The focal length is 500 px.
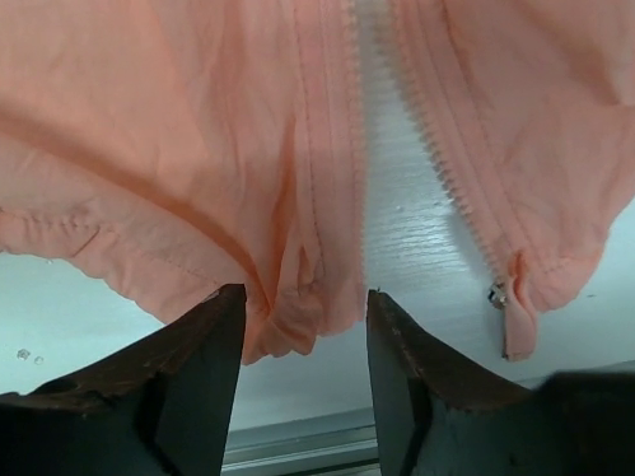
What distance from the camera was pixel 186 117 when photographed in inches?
5.36

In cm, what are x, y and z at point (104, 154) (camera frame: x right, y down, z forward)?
(-6.0, -2.3, 14.1)

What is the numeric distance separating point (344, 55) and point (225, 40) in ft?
0.104

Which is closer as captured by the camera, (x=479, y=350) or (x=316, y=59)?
(x=316, y=59)

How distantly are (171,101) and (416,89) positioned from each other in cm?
7.0

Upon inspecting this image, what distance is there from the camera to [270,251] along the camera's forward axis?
0.154 meters

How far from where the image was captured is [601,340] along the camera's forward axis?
7.73 inches

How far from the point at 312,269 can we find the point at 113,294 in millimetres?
67

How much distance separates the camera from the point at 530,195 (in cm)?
15.5

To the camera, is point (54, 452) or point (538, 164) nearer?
point (54, 452)

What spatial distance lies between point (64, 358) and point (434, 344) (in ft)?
0.435

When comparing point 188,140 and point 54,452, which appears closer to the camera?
point 54,452

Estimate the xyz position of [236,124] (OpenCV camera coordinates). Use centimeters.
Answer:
(-2.2, -3.1, 13.8)

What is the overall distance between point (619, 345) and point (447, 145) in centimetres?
11.8

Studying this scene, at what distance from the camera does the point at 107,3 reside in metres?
0.124

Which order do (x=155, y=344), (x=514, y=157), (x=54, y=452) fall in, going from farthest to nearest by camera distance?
1. (x=514, y=157)
2. (x=155, y=344)
3. (x=54, y=452)

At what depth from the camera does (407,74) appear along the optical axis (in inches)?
5.84

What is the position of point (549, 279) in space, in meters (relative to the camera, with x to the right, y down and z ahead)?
(0.080, 0.014, 0.172)

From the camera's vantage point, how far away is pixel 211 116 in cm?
13.6

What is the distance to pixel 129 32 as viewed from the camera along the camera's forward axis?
0.418ft

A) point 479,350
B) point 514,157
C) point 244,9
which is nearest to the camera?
point 244,9

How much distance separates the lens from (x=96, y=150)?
0.140m

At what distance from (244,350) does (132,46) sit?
0.313ft
